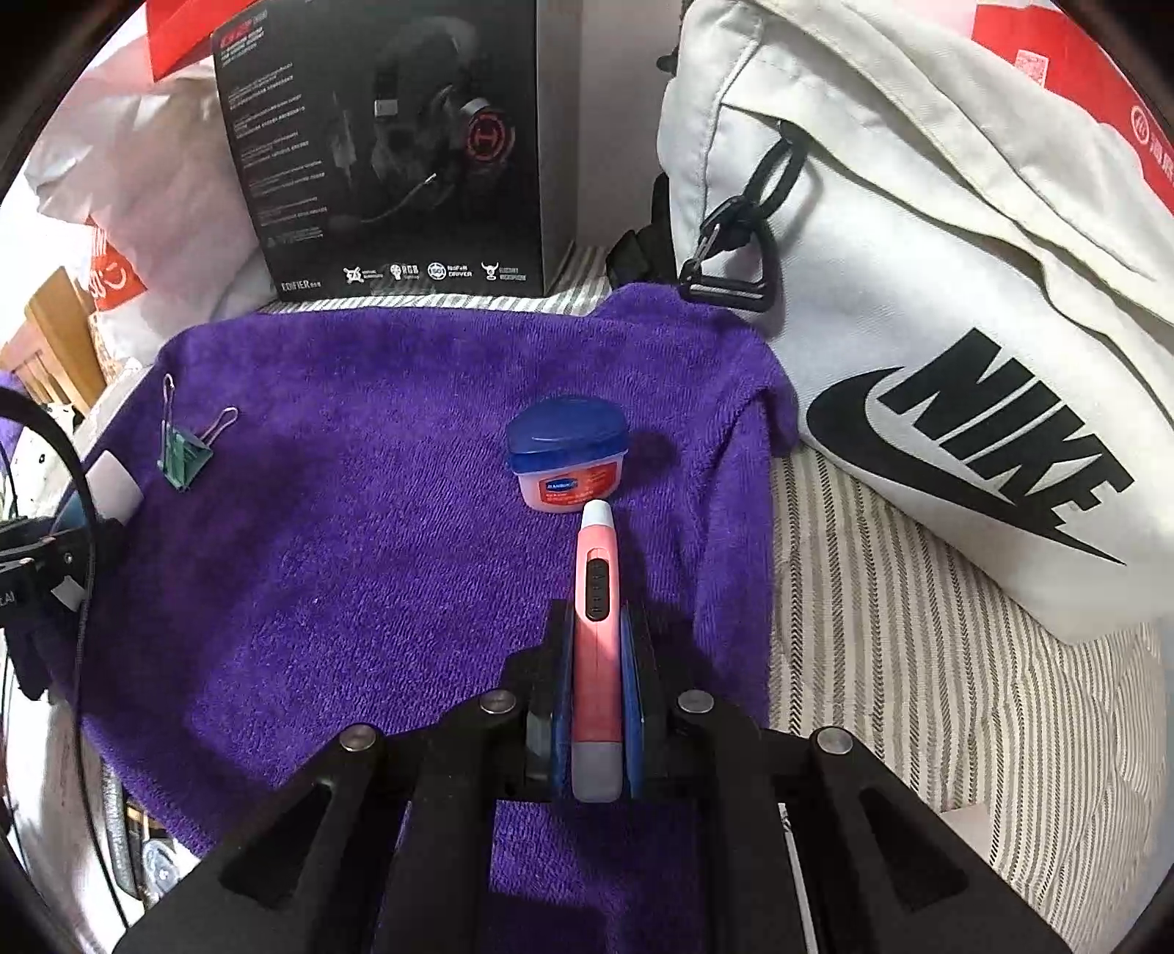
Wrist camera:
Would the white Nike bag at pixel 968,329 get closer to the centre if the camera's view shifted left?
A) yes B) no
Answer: B) no
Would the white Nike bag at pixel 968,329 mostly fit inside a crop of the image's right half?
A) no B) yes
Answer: B) yes
